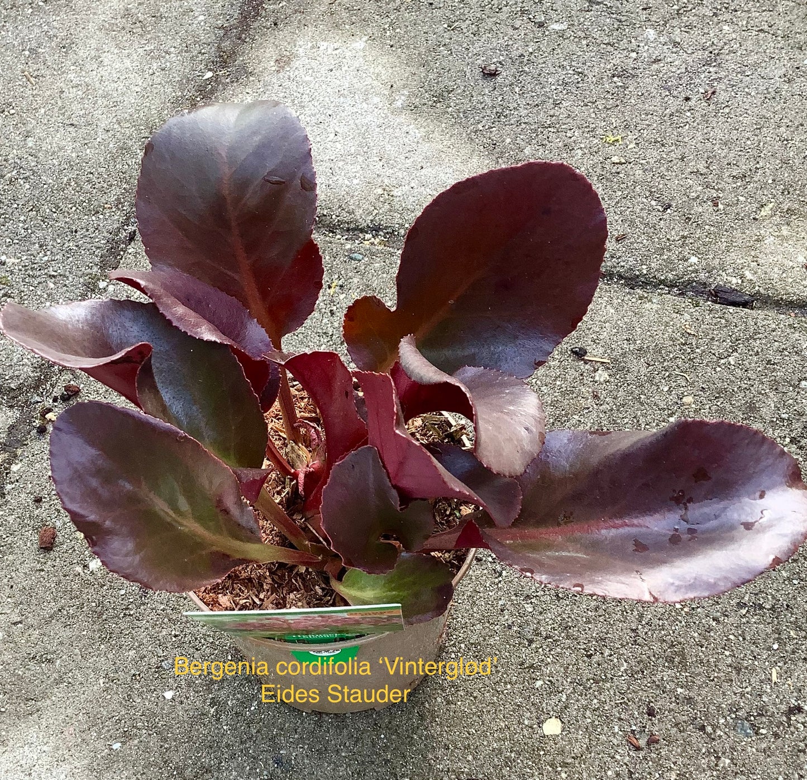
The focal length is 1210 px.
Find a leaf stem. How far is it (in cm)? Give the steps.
Position in the image: (288, 408)
Opposite edges: (281, 365), (295, 443)
Apparent span = √((295 - 281)² + (443 - 365)²) = 79 px
Actual span ≈ 5.0 cm
Depth = focal length · actual span / apparent span = 1210 · 5.0 / 79 = 76.6 cm
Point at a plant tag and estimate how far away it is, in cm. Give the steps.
Position in the image: (308, 622)
Opposite edges: (185, 616), (402, 622)
Apparent span = √((402 - 185)² + (622 - 616)²) = 217 px
Actual span ≈ 11.6 cm
Depth = focal length · actual span / apparent span = 1210 · 11.6 / 217 = 64.7 cm
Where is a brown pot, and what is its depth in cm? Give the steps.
Position in the image: (350, 664)
Opposite edges: (261, 678), (437, 649)
Apparent span = √((437 - 261)² + (678 - 649)²) = 178 px
Actual span ≈ 11.9 cm
Depth = focal length · actual span / apparent span = 1210 · 11.9 / 178 = 80.9 cm
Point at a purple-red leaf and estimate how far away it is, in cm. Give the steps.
Position in the image: (154, 498)
Opposite edges: (52, 431), (314, 561)
Apparent span = √((314 - 52)² + (561 - 431)²) = 292 px
Actual span ≈ 14.8 cm
Depth = focal length · actual span / apparent span = 1210 · 14.8 / 292 = 61.3 cm
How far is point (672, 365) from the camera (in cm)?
103.4
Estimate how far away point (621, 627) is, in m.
0.907
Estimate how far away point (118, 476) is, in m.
0.606
